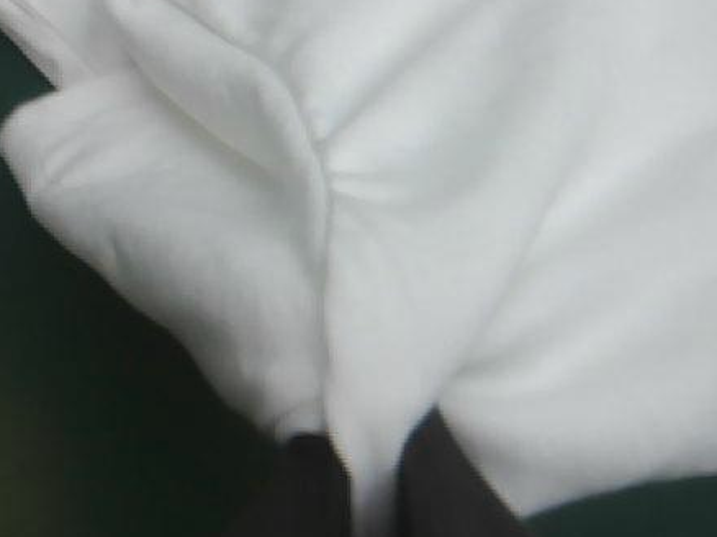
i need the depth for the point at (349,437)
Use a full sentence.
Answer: The range from the camera to the point at (349,437) is 10 centimetres.
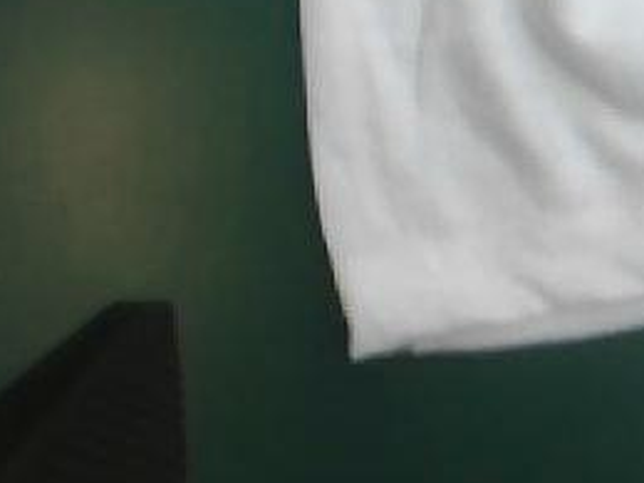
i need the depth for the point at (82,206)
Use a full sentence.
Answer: The range from the camera to the point at (82,206) is 27 centimetres.
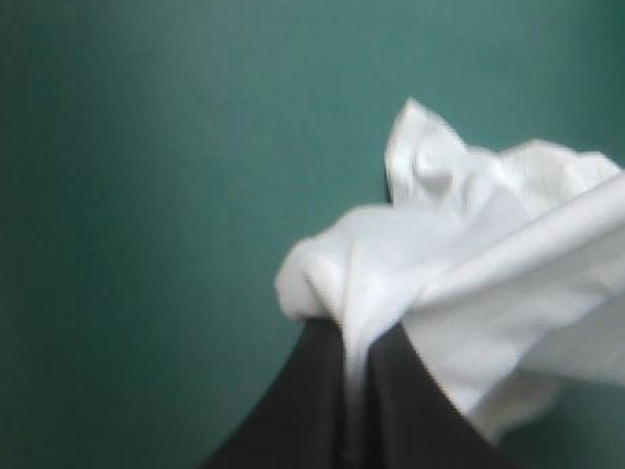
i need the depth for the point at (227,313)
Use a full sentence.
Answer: The range from the camera to the point at (227,313) is 50 centimetres.
